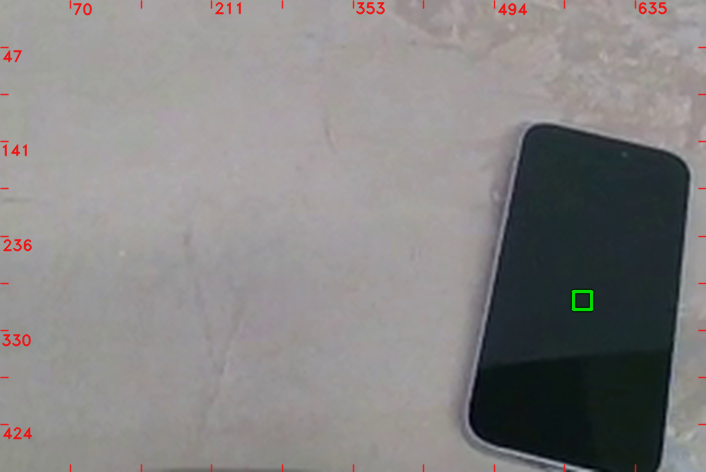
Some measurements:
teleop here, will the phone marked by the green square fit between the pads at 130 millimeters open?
yes

